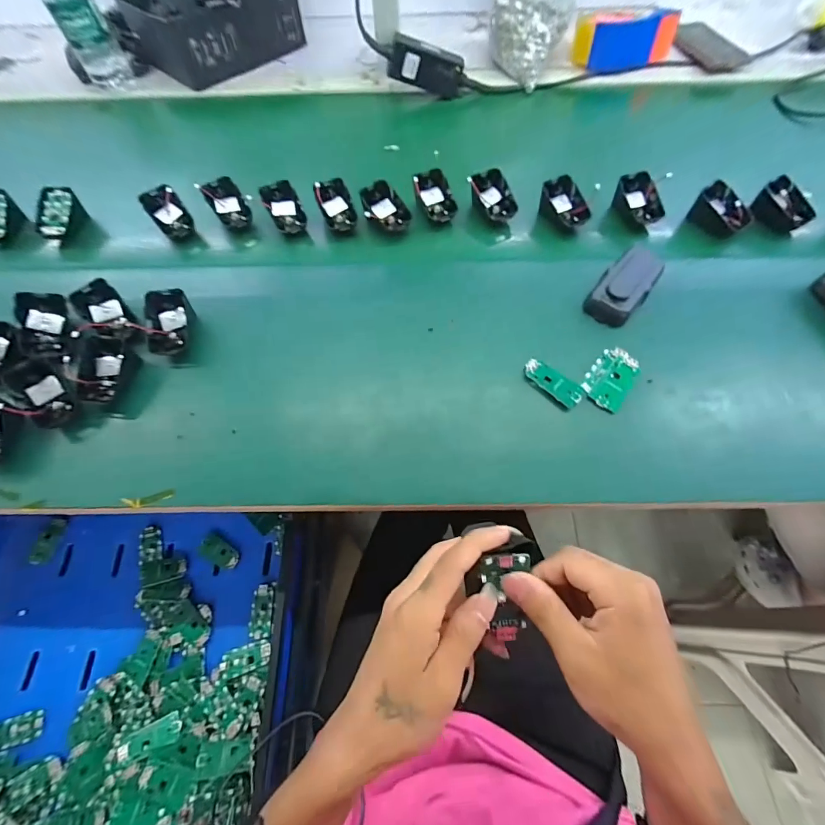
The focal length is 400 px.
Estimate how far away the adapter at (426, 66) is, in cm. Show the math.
Edge pixels: (389, 53), (464, 82)
Actual span ≈ 12.6 cm
Apparent span = √((464 − 389)² + (82 − 53)²) = 80 px
Distance from the camera = focal length × actual span ÷ apparent span = 400 × 12.6 ÷ 80 = 63.0 cm
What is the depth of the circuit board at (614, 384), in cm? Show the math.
Edge pixels: (626, 351), (594, 404)
Actual span ≈ 6.5 cm
Apparent span = √((626 − 594)² + (404 − 351)²) = 62 px
Distance from the camera = focal length × actual span ÷ apparent span = 400 × 6.5 ÷ 62 = 41.9 cm
